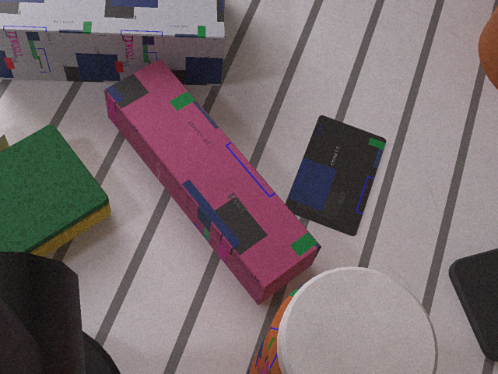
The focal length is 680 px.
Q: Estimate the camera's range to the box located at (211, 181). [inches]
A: 17.5
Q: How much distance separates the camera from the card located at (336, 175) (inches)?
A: 19.5
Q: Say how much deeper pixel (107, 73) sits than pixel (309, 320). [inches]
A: 8.0
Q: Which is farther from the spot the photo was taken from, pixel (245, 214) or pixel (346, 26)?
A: pixel (346, 26)
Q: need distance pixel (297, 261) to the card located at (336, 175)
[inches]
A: 3.7
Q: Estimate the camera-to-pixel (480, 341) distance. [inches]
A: 17.6
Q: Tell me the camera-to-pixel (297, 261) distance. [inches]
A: 16.8
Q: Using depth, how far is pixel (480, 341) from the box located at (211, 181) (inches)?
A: 8.1
